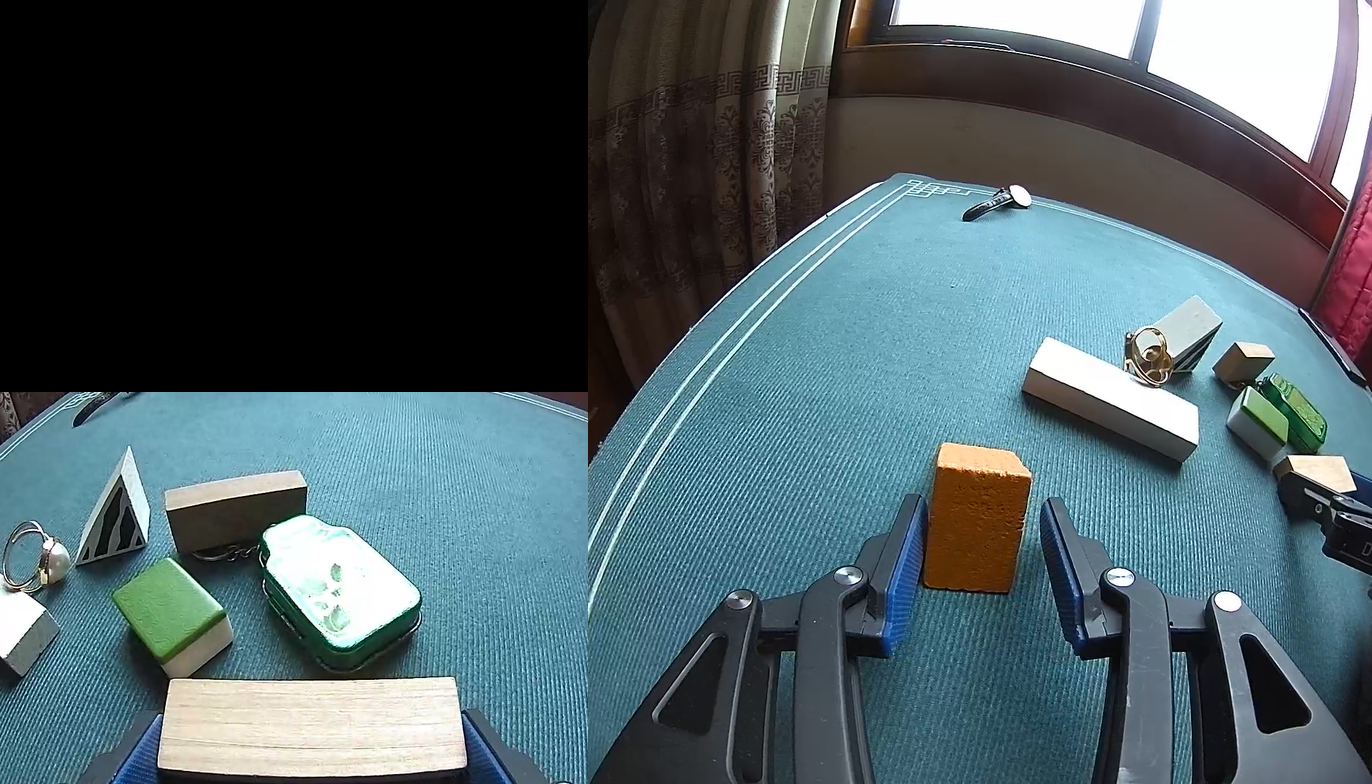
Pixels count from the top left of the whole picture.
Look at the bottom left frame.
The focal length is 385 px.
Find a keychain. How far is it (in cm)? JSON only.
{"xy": [343, 593], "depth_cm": 13.1}
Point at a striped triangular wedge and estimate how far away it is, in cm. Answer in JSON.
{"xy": [119, 514], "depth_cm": 15.6}
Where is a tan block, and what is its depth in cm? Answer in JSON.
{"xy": [238, 511], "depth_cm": 15.4}
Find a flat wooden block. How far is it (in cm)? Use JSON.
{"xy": [312, 727], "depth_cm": 10.5}
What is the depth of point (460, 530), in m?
0.180
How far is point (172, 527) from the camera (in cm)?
15.0
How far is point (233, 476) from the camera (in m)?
0.210
